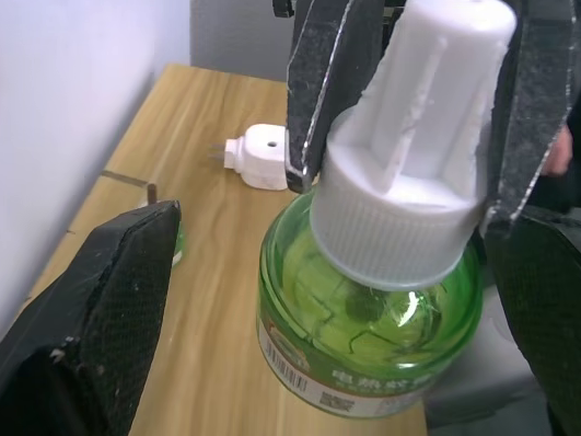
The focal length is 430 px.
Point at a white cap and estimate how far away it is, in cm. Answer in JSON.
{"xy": [399, 194], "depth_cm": 6.5}
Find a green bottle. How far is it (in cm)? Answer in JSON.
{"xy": [371, 286], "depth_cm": 8.1}
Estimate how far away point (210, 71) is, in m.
0.57
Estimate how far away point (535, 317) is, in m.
0.08
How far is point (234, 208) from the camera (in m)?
0.40
